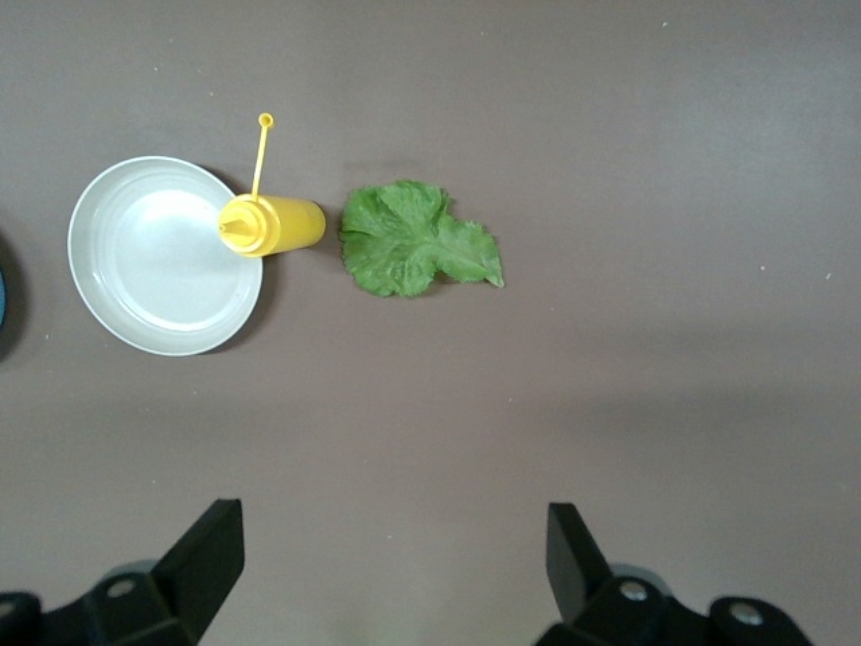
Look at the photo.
Prompt: For a robot that picked up the lettuce, which way would it carry it to reach the yellow plastic squeeze bottle, left or right in the frame?
Response: left

Prompt: If the gripper has to avoid the lettuce, which way should it move vertically in the image, up or down?
Response: down

Prompt: Should the gripper go up or down in the frame to retreat from the yellow plastic squeeze bottle?
Response: down

